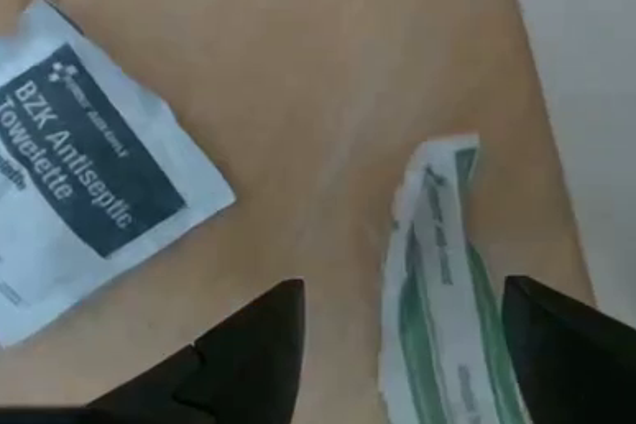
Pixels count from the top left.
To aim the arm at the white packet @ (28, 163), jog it 2.8 inches left and 1.1 inches up.
